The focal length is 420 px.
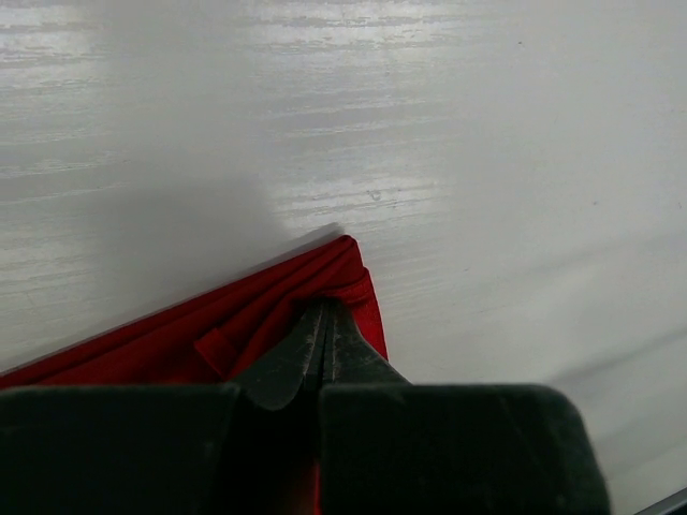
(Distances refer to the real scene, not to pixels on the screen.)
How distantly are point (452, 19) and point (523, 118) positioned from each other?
46mm

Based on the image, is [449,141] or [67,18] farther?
[449,141]

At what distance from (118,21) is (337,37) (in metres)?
0.054

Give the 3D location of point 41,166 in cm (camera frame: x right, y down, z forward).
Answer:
(-7.6, -2.4, 10.3)

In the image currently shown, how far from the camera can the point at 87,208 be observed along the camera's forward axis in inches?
4.39

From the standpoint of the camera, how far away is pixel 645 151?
0.184 meters

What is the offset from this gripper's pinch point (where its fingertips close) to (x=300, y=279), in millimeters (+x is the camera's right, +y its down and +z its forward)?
(-10, -11, -8)

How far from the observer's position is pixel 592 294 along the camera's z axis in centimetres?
21.9

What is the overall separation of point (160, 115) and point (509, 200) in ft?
0.420

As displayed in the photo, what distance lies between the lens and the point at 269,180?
0.127 meters

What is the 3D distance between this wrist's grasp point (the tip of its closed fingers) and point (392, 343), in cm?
4.3

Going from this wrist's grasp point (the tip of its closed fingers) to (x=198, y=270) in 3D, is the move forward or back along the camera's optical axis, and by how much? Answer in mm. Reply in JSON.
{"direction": "back", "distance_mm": 18}

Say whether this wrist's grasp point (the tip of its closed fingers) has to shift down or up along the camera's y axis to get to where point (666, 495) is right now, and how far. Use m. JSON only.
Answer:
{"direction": "down", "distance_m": 0.229}

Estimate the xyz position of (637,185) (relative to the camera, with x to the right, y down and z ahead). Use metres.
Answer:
(0.134, -0.036, 0.192)

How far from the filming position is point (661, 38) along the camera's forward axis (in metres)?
0.157

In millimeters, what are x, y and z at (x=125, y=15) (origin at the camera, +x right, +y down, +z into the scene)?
(-51, -57, 96)

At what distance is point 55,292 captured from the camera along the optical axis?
0.118m

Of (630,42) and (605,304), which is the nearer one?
(630,42)

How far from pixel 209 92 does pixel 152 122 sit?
0.017m

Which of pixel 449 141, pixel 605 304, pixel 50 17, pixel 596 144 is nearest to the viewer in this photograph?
pixel 50 17

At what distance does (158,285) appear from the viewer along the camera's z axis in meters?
0.129

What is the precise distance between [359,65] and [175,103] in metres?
0.052

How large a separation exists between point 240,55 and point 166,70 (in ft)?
0.062

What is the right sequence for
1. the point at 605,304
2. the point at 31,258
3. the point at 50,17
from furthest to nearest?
the point at 605,304
the point at 31,258
the point at 50,17

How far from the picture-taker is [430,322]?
182 mm

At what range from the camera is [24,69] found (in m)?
0.094

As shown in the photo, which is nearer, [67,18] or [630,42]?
[67,18]
